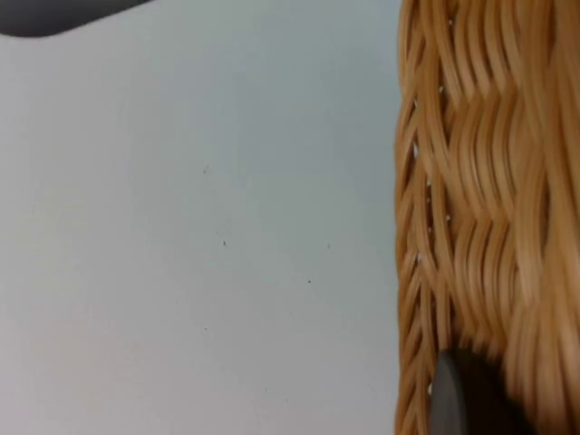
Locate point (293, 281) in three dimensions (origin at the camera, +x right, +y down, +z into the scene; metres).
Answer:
(0.000, 0.029, 0.300)

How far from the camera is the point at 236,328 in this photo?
28.8cm

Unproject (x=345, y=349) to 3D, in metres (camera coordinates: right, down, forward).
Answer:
(0.028, 0.065, 0.298)

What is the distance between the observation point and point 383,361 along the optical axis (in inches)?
11.88

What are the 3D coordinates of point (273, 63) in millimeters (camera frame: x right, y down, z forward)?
(-12, -96, 328)

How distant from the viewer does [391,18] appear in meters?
0.358

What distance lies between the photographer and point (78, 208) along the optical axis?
0.281 meters

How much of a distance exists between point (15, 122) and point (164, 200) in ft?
0.270

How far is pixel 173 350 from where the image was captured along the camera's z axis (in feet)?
0.910

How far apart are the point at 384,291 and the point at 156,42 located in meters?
0.188

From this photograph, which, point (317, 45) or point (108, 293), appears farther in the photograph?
point (317, 45)

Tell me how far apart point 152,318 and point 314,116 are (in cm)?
14.6

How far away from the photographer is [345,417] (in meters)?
0.291

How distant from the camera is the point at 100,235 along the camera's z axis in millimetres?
281

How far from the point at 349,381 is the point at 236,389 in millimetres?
60

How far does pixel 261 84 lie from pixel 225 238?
94mm

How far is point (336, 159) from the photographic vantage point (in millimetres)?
323

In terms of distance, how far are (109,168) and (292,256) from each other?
0.107 metres

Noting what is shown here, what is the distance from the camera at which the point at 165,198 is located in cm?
29.3
